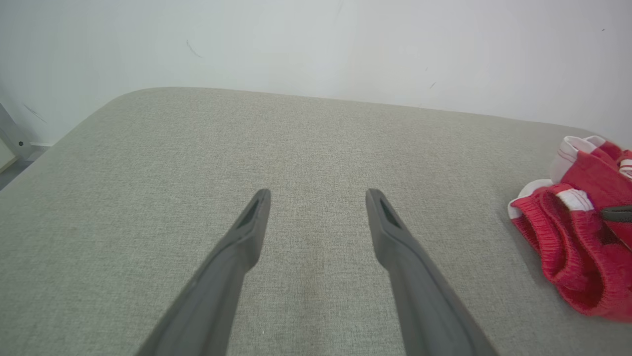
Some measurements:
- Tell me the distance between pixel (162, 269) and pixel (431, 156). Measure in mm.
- about 301 millimeters
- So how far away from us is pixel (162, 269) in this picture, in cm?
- about 17.1 centimeters
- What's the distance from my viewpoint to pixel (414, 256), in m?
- about 0.070 meters
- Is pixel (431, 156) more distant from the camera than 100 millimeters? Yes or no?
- yes
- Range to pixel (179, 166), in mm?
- about 245 millimeters
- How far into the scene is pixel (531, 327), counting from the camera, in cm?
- about 17.1 centimeters
